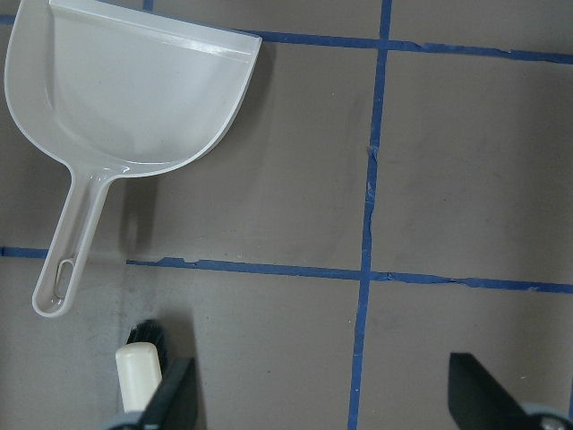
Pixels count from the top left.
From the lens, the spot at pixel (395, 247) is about 435 millimeters away.
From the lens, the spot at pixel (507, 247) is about 436 millimeters away.
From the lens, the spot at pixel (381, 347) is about 440 millimeters away.
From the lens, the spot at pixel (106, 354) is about 438 millimeters away.
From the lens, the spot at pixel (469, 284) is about 437 millimeters away.
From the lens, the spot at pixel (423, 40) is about 426 millimeters away.
